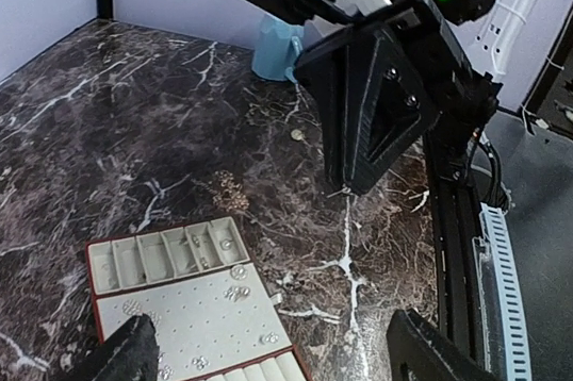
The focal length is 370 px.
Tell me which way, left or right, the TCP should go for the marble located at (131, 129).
Left
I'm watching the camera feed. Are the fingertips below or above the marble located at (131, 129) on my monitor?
Below
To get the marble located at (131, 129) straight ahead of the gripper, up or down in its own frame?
Down
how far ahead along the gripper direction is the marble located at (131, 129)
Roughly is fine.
About 38 centimetres
